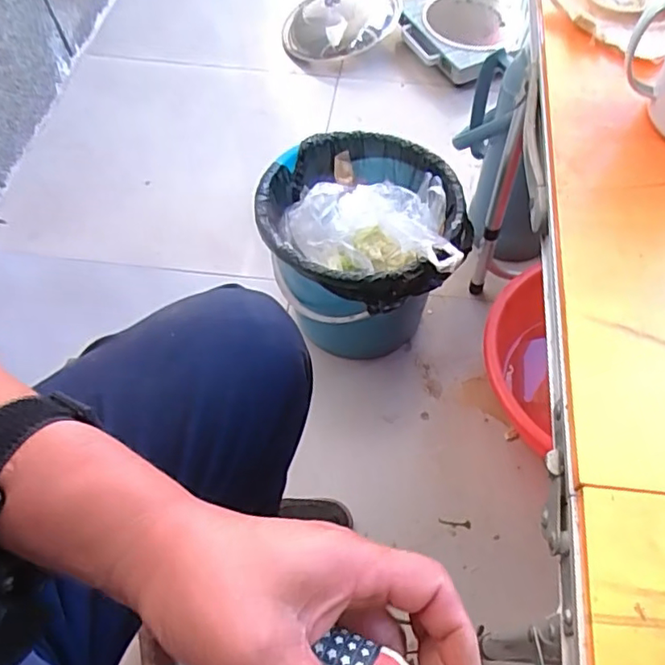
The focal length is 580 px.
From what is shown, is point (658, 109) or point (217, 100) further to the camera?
point (217, 100)

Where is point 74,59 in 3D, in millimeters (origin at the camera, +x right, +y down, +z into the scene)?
(-591, -623, 1453)

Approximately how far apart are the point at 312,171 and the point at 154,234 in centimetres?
46.6

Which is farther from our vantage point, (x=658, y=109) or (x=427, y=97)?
(x=427, y=97)

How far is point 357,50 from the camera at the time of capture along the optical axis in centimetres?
129.0

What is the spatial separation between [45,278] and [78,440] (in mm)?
969

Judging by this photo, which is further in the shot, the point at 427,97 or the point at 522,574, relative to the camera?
the point at 427,97

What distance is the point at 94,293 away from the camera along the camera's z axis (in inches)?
44.83

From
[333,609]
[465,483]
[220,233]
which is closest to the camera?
[333,609]

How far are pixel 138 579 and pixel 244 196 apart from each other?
1.027 metres

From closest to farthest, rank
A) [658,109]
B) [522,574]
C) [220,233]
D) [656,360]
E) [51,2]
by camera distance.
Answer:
[656,360] < [658,109] < [522,574] < [220,233] < [51,2]

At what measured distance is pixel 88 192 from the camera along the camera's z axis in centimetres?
128.3

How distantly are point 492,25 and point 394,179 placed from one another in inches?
22.40

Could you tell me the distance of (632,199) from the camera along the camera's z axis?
1.257 ft

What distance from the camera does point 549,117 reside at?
43.3 centimetres

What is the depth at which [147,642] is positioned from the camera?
2.306 ft

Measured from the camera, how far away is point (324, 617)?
0.217 m

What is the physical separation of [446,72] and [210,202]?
0.544 m

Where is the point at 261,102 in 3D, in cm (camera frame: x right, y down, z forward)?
(-14.1, -46.4, 124.6)

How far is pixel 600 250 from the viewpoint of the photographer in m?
0.356

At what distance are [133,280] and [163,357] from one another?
754 mm

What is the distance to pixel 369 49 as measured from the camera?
4.229 ft

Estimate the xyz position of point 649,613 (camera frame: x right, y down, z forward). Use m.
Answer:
(0.146, 0.129, 0.244)
